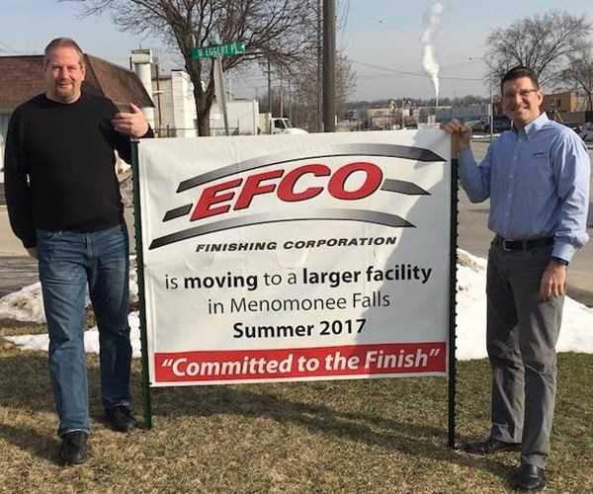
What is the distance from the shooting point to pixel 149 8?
1467 centimetres

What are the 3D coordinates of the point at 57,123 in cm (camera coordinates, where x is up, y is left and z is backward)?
(63, 121, -342)

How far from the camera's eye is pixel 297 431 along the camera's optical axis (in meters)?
3.92

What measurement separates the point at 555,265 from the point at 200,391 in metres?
2.53

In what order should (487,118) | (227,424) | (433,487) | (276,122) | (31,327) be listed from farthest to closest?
(487,118) > (276,122) > (31,327) > (227,424) > (433,487)

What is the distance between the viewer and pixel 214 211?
3533mm

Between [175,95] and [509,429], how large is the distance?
38.2 m

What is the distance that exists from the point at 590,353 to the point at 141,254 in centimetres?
376

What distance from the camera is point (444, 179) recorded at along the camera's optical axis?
3.52m

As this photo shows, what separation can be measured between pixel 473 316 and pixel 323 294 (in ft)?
9.32

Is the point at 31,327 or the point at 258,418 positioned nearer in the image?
the point at 258,418

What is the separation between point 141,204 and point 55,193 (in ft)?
1.41

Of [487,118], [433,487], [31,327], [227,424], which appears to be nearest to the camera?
[433,487]

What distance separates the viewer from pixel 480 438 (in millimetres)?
3785

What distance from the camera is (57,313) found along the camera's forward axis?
3516 mm

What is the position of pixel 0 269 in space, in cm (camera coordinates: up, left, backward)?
(-30, 404, -920)

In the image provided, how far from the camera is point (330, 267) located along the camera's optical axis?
3.59 meters

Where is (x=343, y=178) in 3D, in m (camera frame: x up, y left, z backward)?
(0.36, -0.24, -3.52)

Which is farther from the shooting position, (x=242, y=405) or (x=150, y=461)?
(x=242, y=405)

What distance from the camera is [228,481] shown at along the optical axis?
3.35 m

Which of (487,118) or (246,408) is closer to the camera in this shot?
(246,408)

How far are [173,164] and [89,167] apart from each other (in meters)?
0.43

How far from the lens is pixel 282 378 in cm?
370
